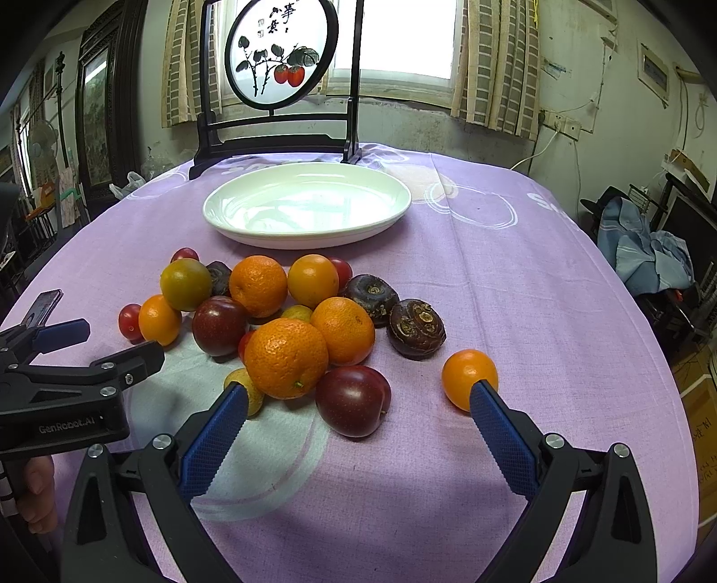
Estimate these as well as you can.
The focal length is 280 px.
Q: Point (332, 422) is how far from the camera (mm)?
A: 128
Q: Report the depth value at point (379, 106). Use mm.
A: 894
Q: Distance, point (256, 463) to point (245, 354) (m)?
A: 0.061
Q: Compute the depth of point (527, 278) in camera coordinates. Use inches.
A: 9.9
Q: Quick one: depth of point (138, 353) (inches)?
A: 4.3
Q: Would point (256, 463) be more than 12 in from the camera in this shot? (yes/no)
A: No.
